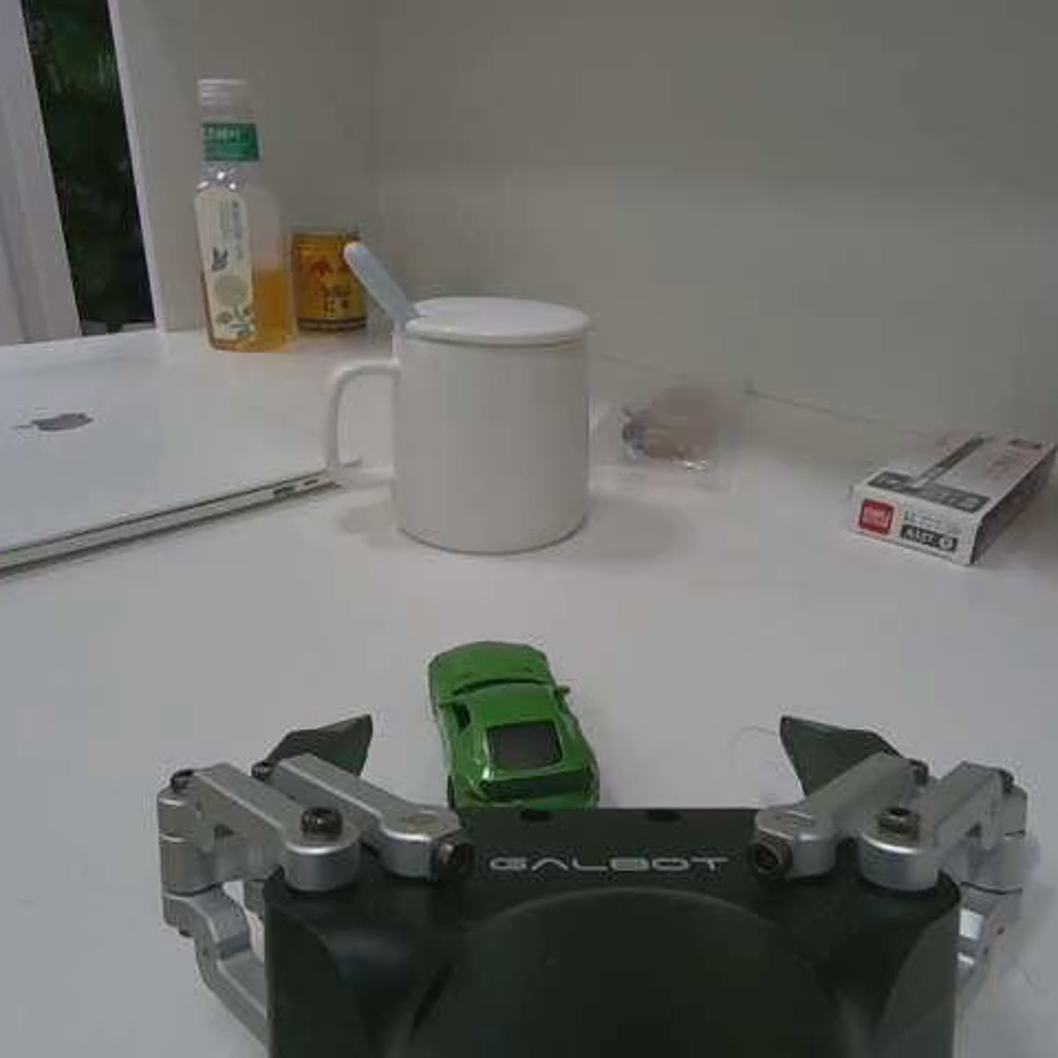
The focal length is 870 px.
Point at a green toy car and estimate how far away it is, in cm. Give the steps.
Pixel: (508, 719)
Edges: (441, 741), (576, 716)
Size in pixels = √((576 − 441)² + (741 − 716)²) = 137 px
Real size ≈ 3.6 cm
Distance from the camera = focal length × real size / size in pixels = 870 × 3.6 / 137 = 22.9 cm
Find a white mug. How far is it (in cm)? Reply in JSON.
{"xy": [483, 426], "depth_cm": 35.3}
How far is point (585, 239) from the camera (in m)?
0.711
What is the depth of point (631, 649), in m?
0.308
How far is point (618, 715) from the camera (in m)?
0.272
